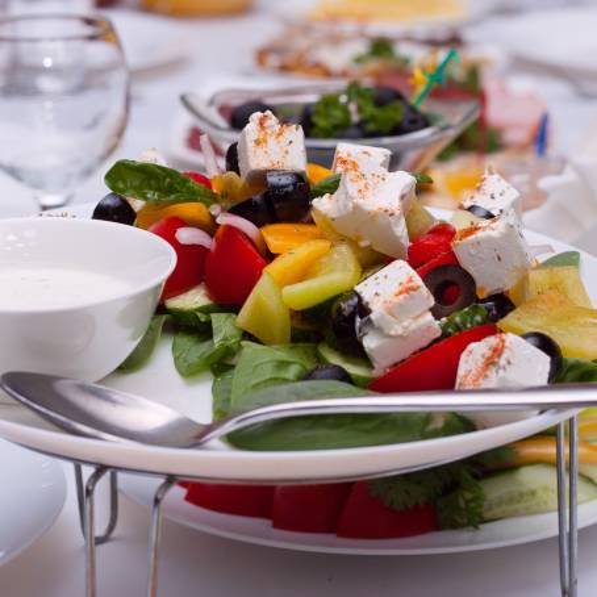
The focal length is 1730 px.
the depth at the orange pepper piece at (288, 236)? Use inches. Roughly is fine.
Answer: 34
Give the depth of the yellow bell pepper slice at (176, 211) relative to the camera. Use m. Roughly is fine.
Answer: 0.89
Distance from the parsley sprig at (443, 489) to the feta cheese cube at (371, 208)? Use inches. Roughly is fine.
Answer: 5
